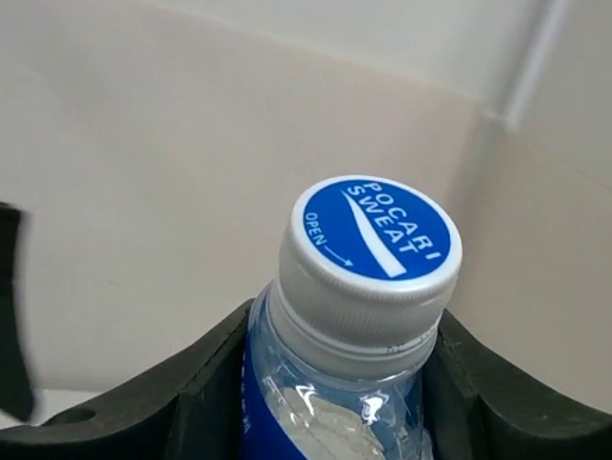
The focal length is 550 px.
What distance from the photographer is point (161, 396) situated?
0.279 ft

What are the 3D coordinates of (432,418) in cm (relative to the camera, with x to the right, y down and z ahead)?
(2.5, 3.7, 10.7)

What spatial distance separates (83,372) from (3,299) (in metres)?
0.568

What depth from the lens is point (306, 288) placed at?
3.56 inches

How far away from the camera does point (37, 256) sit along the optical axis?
0.755 metres

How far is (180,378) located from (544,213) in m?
0.698

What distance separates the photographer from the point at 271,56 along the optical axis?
702 millimetres

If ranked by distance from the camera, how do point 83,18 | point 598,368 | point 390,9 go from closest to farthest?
1. point 598,368
2. point 83,18
3. point 390,9

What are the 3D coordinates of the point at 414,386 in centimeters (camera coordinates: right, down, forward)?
(2.1, 3.0, 10.5)

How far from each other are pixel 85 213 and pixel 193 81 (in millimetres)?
221

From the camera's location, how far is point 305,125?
0.746m

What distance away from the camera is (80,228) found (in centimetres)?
74.9

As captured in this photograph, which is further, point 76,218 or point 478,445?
point 76,218

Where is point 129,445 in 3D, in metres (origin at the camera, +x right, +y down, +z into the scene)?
(-0.019, 0.024, 0.062)

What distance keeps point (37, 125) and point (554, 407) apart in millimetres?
725

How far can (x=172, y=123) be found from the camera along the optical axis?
2.343 ft

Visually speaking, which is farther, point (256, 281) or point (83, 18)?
point (256, 281)

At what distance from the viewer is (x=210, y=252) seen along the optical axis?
2.612 feet

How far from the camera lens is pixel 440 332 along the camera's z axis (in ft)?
0.358

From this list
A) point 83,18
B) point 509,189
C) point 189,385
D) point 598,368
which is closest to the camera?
point 189,385

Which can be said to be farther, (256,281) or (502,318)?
(256,281)

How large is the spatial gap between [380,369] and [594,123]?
0.655 metres

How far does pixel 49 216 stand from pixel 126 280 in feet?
0.424
